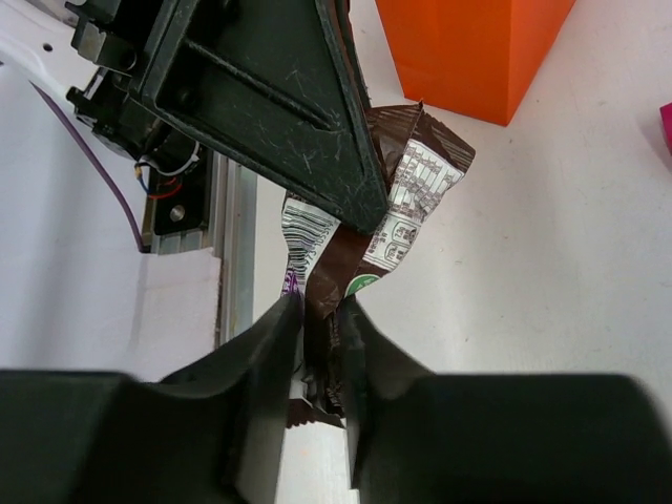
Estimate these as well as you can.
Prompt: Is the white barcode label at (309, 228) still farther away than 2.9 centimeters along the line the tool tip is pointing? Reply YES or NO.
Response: NO

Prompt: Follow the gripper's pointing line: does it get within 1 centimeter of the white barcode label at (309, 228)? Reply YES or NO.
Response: NO

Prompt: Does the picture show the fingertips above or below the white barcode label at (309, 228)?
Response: below

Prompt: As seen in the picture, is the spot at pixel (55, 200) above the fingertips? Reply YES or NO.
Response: YES

